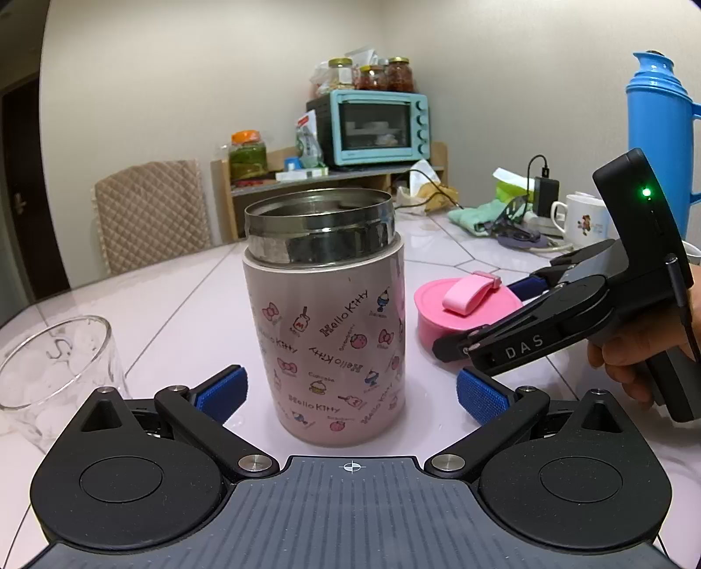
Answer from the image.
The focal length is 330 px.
Q: I'm wondering how far the teal oven @ (361, 127) is from the pink-lidded bottle @ (324, 254). Round it. Write numbers in words.
A: one hundred nineteen centimetres
Q: Is the pink-lidded bottle @ (324, 254)'s width bigger than 20 centimetres? True or false?
A: false
Q: Depth to the pink-lidded bottle @ (324, 254), please. Round it. Write numbers in words.
A: thirteen centimetres
Q: distance camera the teal oven @ (361, 127)
Round it. Write numbers in words.
A: one hundred fifteen centimetres
